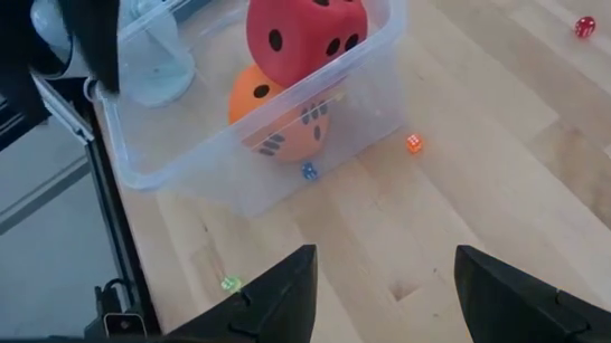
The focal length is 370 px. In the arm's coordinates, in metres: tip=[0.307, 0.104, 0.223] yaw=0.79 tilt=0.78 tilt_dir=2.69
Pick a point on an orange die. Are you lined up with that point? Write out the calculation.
Orange die: pixel (290, 136)
Going straight down, the gripper lands at: (450, 312)
Gap right in the image ~ -0.110 m
Gap up in the image ~ 0.133 m
Image right, in the arm's axes = (cos(yaw), sin(yaw)) = (cos(0.79), sin(0.79)) = (0.704, 0.710)
Image up, in the arm's axes = (-sin(yaw), cos(yaw)) = (-0.710, 0.704)
Move = gap right * image right + gap up * image up = -0.110 * (0.704, 0.710) + 0.133 * (-0.710, 0.704) = (-0.172, 0.016) m
Goal = tip + move = (0.307, 0.104) + (-0.172, 0.016) = (0.135, 0.120) m
Length of the move = sqrt((-0.172)**2 + 0.016**2) = 0.173 m
Lined up (within 0.02 m)? 0.173 >= 0.02, so no
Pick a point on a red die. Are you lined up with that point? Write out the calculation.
Red die: pixel (304, 32)
Going straight down, the gripper lands at: (450, 312)
Gap right in the image ~ -0.085 m
Gap up in the image ~ 0.205 m
Image right, in the arm's axes = (cos(yaw), sin(yaw)) = (cos(0.79), sin(0.79)) = (0.704, 0.710)
Image up, in the arm's axes = (-sin(yaw), cos(yaw)) = (-0.710, 0.704)
Move = gap right * image right + gap up * image up = -0.085 * (0.704, 0.710) + 0.205 * (-0.710, 0.704) = (-0.205, 0.084) m
Goal = tip + move = (0.307, 0.104) + (-0.205, 0.084) = (0.102, 0.188) m
Length of the move = sqrt((-0.205)**2 + 0.084**2) = 0.222 m
Lined up (within 0.02 m)? 0.222 >= 0.02, so no
